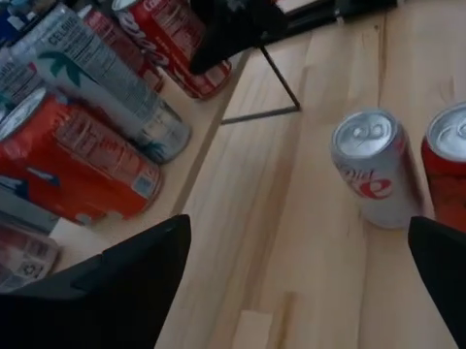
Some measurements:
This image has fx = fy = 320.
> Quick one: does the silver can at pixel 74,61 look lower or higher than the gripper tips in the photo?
Higher.
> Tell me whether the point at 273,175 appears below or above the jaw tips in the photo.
Above.
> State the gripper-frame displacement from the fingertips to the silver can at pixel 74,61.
Left 0.164 meters, up 0.058 meters, forward 0.158 meters.
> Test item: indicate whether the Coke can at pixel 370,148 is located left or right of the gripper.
Right.
